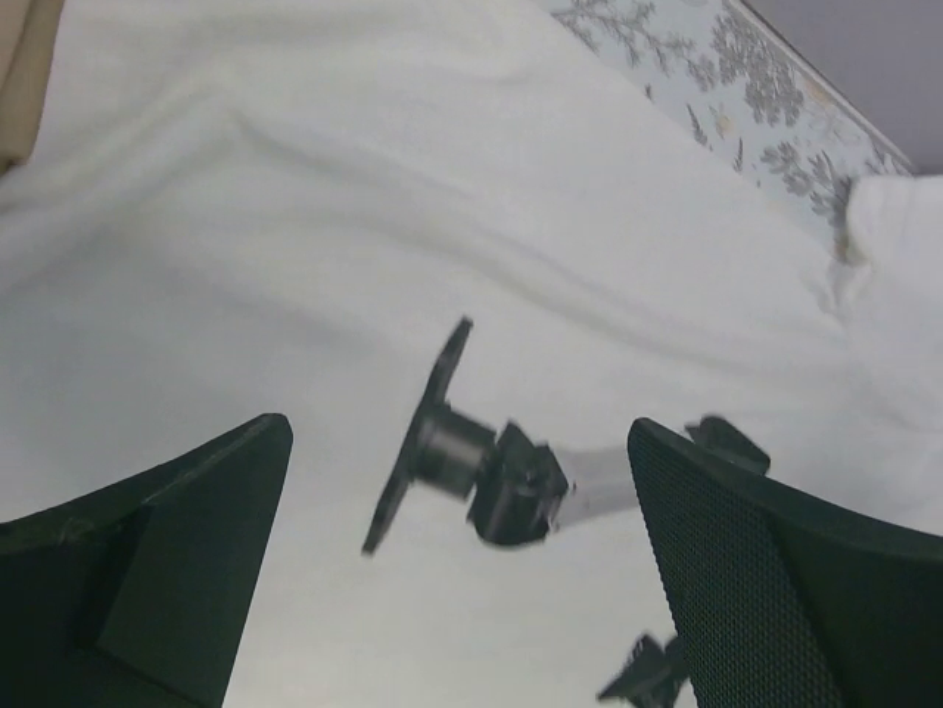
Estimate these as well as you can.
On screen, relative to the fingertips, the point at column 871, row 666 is lower.
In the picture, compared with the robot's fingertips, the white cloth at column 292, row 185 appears higher.
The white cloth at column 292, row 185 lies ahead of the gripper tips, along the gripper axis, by 12.3 cm.
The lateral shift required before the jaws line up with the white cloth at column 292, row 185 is 6.8 cm to the left.
